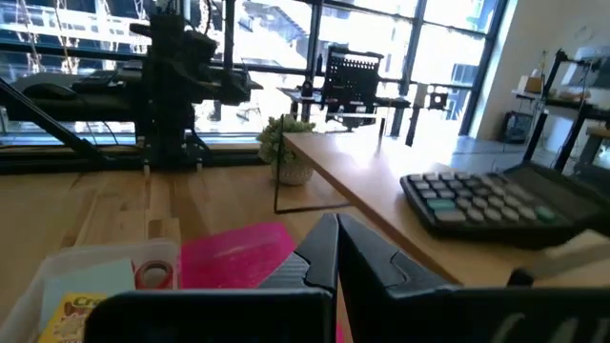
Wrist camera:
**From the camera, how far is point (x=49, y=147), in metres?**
0.706m, roughly.

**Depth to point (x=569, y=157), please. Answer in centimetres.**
The depth is 309.2cm.

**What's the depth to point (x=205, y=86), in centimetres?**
I'd say 57.0cm.

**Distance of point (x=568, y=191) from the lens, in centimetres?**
I'd say 28.1cm.

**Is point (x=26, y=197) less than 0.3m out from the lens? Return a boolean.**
false

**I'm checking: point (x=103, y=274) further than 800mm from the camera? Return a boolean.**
false

